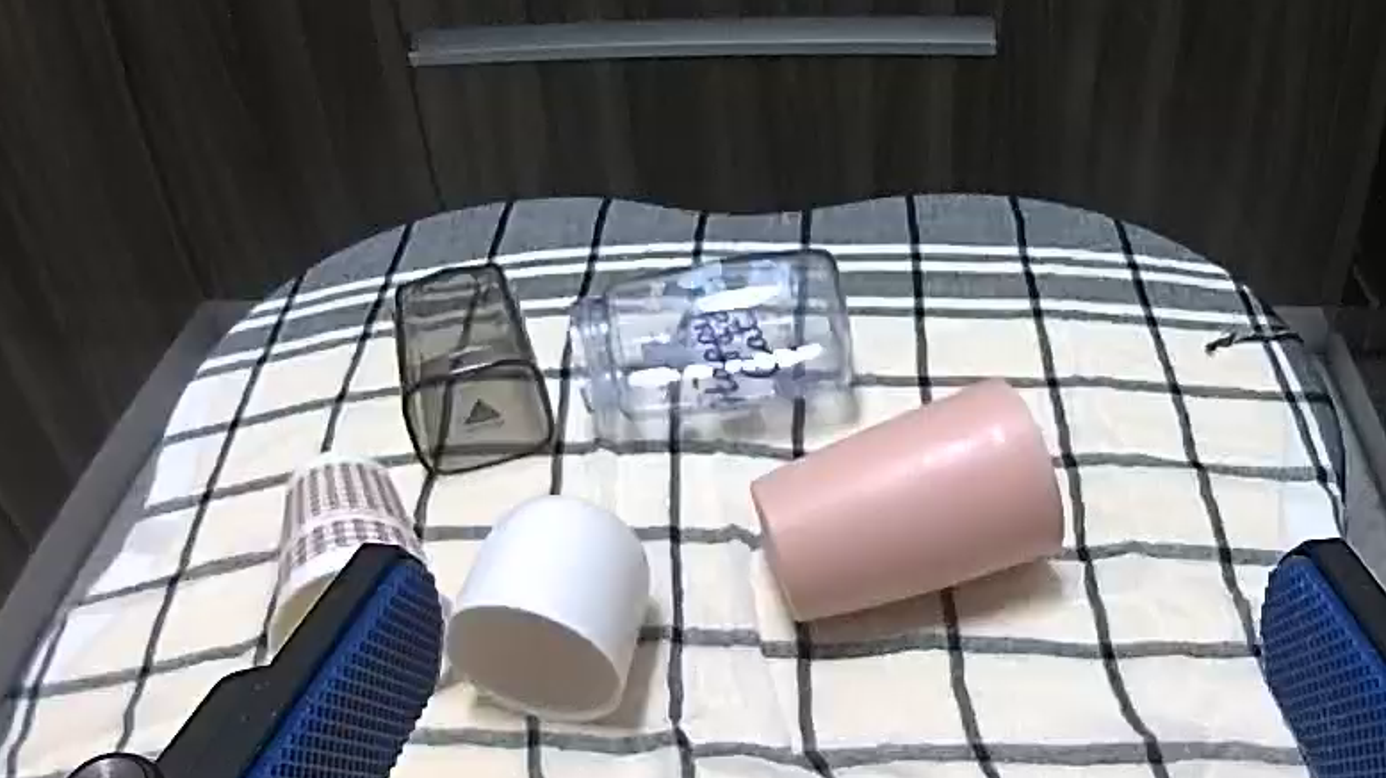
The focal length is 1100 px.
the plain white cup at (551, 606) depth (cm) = 34.1
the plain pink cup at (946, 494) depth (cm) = 38.9
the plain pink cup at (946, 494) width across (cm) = 6.5
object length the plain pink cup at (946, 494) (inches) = 4.3
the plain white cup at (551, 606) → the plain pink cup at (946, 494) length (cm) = 14.5
